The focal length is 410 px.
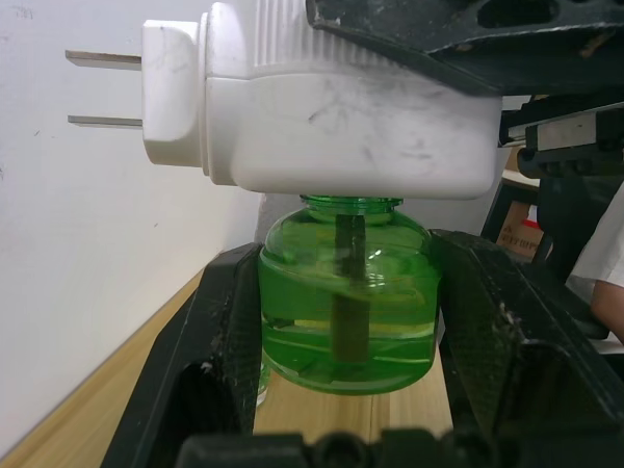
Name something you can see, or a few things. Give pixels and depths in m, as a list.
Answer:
- green liquid bottle [349, 300]: 0.081 m

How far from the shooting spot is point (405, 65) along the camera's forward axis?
6.4 cm

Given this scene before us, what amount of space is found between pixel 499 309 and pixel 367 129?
1.40 inches

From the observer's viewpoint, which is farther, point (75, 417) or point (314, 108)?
point (75, 417)

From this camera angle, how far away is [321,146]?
0.07 m

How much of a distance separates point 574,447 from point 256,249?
0.230ft

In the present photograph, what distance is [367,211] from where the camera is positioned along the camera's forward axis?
8.1cm

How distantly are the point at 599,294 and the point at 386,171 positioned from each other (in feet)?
2.72

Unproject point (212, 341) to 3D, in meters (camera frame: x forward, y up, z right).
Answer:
(0.065, -0.017, -0.016)

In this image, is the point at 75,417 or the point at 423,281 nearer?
the point at 423,281

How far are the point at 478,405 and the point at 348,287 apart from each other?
0.03 metres

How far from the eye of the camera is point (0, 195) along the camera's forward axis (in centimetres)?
23.2

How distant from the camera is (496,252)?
0.264 ft

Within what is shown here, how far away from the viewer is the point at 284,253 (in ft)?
0.28

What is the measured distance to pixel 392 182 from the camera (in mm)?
70

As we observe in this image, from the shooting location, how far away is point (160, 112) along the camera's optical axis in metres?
0.07

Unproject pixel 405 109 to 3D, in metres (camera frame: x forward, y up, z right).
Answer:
(0.066, 0.020, 0.015)
